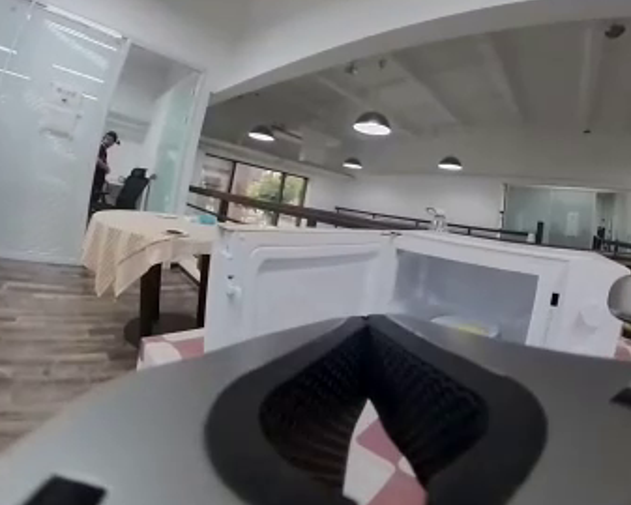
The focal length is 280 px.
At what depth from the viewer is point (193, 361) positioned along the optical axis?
8.1cm

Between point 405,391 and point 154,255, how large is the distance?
149.8cm

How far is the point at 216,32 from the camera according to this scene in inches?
101.51

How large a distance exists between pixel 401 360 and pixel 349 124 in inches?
188.44

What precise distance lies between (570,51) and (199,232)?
12.318 ft

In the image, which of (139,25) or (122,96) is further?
(122,96)

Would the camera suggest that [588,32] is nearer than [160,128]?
Yes

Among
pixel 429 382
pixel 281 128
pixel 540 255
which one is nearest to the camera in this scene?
pixel 429 382

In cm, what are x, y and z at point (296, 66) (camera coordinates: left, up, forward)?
(18.8, 149.0, 196.1)

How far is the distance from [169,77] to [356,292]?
3.728m

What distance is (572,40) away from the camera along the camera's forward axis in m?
1.527

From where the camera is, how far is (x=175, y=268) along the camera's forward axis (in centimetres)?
357.6

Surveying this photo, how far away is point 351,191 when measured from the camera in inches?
179.38

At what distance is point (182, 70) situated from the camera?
267.1cm

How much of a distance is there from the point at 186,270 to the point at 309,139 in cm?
275.5

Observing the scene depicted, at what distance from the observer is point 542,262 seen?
1.235 feet

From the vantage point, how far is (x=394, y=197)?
447.9cm

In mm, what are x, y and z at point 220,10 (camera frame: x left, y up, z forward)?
(1237, 2746, 2482)

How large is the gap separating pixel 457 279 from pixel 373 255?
32.3cm

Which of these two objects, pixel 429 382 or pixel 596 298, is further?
pixel 596 298

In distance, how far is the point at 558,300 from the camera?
36.1cm

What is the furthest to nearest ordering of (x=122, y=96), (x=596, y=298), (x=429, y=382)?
(x=122, y=96), (x=596, y=298), (x=429, y=382)

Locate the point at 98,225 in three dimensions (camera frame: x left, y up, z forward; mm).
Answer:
(1191, 91, 1387)
